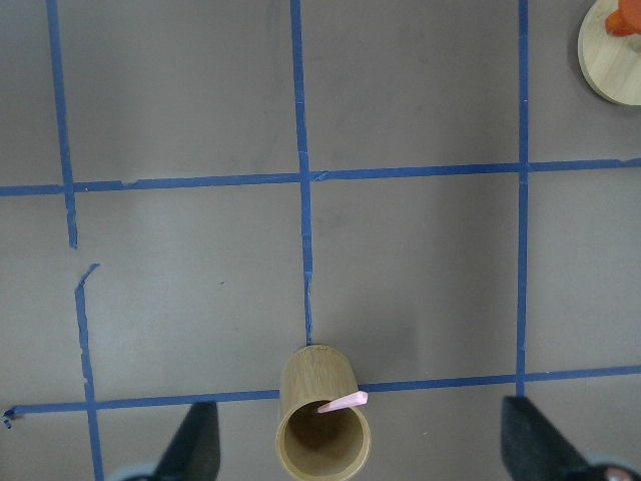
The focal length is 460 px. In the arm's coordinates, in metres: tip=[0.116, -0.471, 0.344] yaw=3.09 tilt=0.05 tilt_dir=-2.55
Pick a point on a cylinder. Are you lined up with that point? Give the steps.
Cylinder: at (318, 446)
Where the gripper would land: (321, 274)
Offset right in the picture ≈ -0.008 m
Offset up in the picture ≈ -0.155 m
Picture right, in the arm's axes = (cos(yaw), sin(yaw)) = (cos(3.09), sin(3.09)) = (-0.999, 0.052)
Picture up, in the arm's axes = (-sin(yaw), cos(yaw)) = (-0.052, -0.999)
Move = offset right · picture right + offset up · picture up = -0.008 · (-0.999, 0.052) + (-0.155) · (-0.052, -0.999) = (0.016, 0.154) m
New position = tip + move = (0.116, -0.471) + (0.016, 0.154) = (0.132, -0.317) m
Length of the move = √(0.016² + 0.154²) = 0.155 m
Lined up (within 0.02 m)? 0.155 ≥ 0.02, so no
